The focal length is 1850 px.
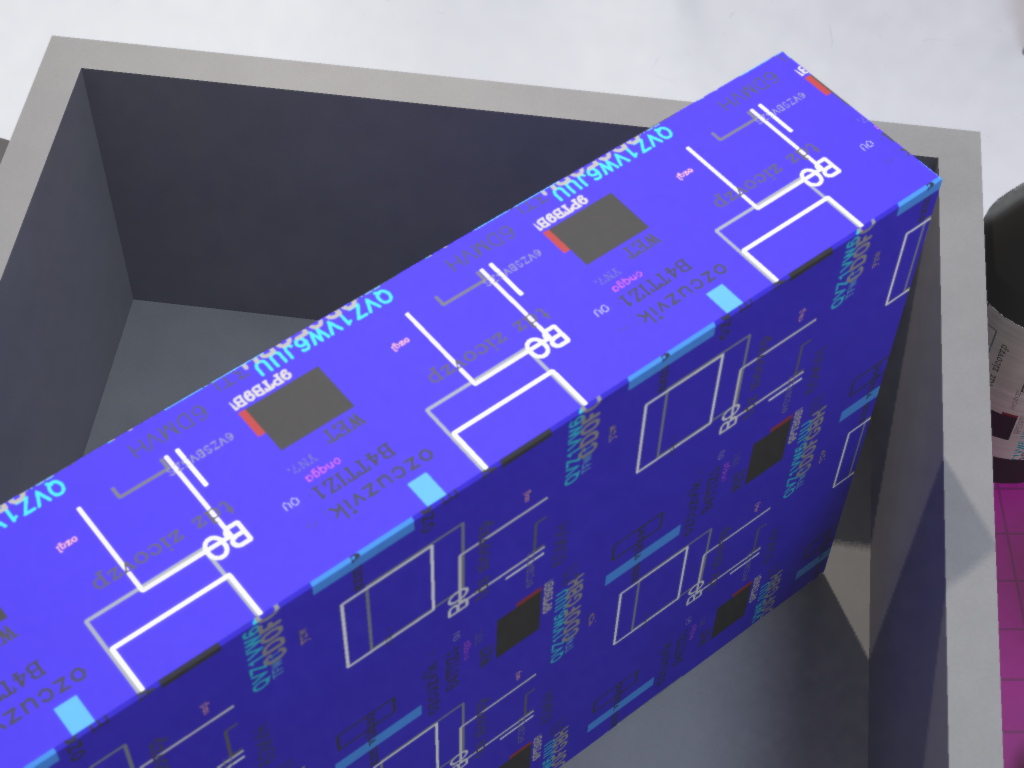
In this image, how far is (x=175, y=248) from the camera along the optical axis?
25.99 inches

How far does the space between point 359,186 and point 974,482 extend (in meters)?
0.232

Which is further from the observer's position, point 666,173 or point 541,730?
point 541,730

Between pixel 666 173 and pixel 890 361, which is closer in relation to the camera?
pixel 666 173

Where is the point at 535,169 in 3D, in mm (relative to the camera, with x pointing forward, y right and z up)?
(604, 8, 70)

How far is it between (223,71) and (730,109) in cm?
19.0

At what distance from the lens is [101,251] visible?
63.9 cm

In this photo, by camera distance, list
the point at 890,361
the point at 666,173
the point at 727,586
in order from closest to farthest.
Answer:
the point at 666,173, the point at 727,586, the point at 890,361

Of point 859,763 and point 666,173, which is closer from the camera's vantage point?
point 666,173

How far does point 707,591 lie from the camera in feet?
1.833

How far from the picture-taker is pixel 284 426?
417mm

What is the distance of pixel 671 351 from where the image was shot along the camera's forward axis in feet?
1.419

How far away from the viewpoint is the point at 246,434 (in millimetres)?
415

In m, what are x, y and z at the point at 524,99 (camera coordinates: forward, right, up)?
(0.589, 0.004, 0.091)

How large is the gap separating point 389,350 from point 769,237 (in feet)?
0.324

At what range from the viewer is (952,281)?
21.55 inches

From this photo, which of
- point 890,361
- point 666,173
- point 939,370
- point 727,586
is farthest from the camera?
point 890,361

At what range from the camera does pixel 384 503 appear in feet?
1.329

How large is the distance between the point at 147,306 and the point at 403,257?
105 mm

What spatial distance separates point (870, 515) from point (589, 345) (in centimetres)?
23.6

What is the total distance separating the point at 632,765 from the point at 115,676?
241 mm

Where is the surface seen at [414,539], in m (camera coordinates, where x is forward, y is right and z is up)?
(0.410, -0.022, -0.034)

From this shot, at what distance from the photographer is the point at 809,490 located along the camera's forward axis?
1.831 ft
